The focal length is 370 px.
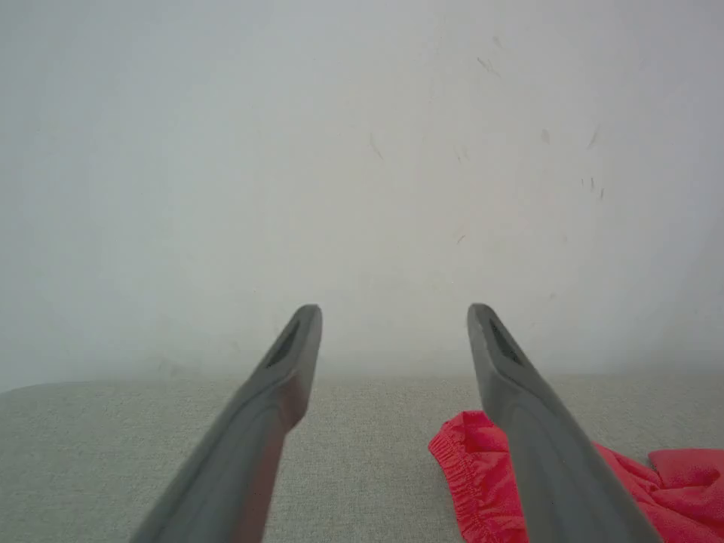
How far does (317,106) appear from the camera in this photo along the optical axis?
42.7 cm

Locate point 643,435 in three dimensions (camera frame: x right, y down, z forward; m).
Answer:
(0.282, 0.165, 0.325)

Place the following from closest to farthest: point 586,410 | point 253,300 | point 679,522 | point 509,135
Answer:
point 679,522 < point 586,410 < point 509,135 < point 253,300

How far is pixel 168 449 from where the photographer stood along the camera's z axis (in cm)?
31.1

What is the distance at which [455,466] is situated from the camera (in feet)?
0.924

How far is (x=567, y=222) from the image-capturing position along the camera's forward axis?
0.479 m

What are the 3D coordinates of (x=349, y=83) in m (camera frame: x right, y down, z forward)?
(-0.013, -0.208, 0.419)

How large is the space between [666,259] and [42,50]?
818 mm

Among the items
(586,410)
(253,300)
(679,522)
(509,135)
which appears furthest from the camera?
(253,300)

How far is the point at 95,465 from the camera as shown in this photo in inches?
11.71

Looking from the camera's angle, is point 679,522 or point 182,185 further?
point 182,185

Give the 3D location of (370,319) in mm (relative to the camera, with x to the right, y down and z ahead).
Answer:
(13, 69, 524)

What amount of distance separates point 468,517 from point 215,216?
0.415 meters

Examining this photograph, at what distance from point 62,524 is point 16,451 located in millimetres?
99

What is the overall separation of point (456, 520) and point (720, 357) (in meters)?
0.664

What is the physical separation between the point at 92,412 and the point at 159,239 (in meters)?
0.210

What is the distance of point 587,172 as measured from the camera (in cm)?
45.5

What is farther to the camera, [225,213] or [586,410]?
[225,213]

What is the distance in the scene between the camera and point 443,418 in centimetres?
34.8

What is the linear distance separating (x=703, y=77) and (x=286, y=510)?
0.661 metres

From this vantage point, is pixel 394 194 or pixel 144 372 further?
pixel 144 372

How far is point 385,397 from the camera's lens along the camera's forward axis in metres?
0.376

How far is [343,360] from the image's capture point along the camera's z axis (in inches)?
21.56
